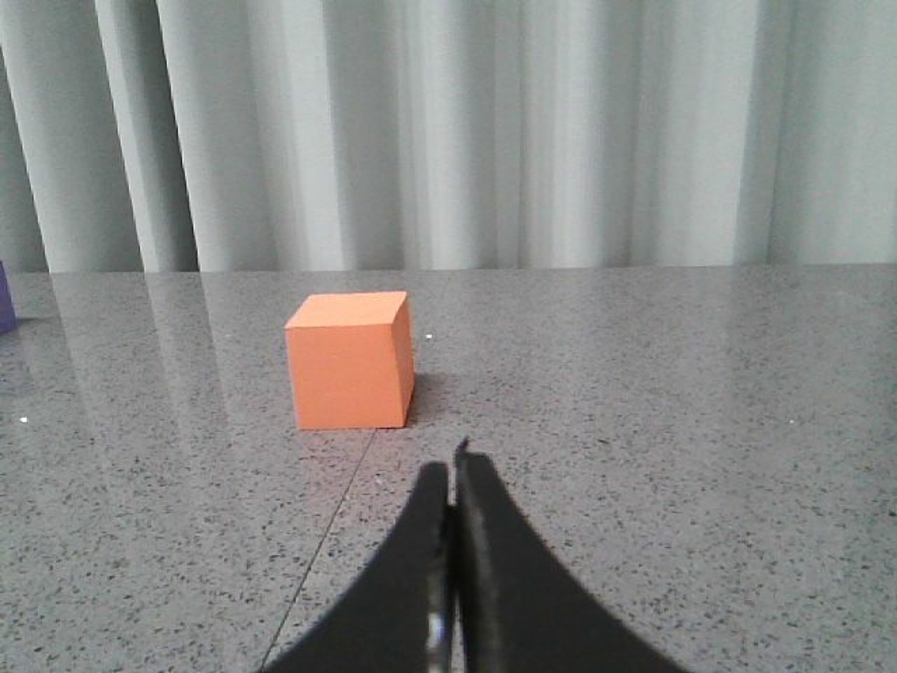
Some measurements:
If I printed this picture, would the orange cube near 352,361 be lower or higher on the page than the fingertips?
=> higher
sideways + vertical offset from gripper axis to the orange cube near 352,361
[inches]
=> left: 2.1; down: 3.2
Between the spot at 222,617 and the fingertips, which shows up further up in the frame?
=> the fingertips
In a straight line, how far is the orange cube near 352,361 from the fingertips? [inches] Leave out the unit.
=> 10.3
